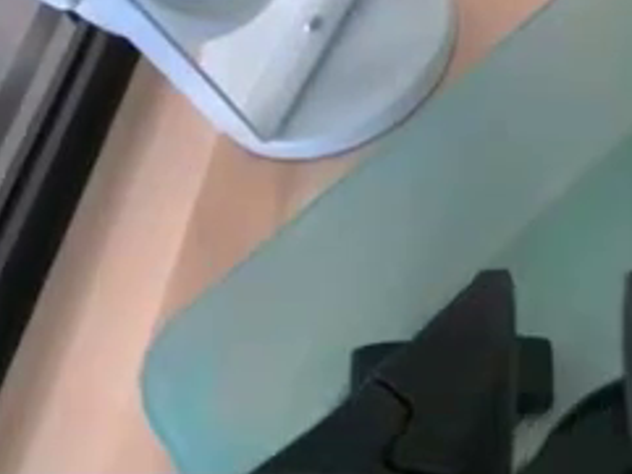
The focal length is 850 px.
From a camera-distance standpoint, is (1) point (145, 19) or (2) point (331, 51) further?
(2) point (331, 51)

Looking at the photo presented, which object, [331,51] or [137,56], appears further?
[137,56]

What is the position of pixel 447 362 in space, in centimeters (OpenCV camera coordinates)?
(1.2, 1.1, 7.8)

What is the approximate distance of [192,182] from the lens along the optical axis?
1.070 feet

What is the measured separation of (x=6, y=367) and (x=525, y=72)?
20.5 centimetres

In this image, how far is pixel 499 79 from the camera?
0.290 metres

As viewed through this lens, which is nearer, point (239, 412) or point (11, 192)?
point (239, 412)

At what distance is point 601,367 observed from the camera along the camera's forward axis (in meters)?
0.230

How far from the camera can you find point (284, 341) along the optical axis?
0.279m

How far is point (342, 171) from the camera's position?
0.301 meters

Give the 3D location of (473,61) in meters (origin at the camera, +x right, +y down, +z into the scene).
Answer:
(0.057, -0.064, 0.301)

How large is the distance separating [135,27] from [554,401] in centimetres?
16.0

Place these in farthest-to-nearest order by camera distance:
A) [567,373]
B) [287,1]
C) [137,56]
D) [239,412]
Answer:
1. [137,56]
2. [287,1]
3. [239,412]
4. [567,373]

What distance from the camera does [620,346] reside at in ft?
0.756

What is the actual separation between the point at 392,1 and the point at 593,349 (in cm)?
15.5

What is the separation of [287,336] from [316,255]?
0.093 ft

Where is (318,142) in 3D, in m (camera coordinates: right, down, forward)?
(0.002, -0.033, 0.302)

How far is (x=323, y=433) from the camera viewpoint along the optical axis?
0.068 metres

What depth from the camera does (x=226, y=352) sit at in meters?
0.273

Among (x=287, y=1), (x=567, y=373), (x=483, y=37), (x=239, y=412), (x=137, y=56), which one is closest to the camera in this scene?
(x=567, y=373)

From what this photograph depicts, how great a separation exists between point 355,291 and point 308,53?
0.306 feet

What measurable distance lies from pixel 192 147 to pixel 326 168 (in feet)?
0.193

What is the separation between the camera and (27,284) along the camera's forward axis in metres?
0.327
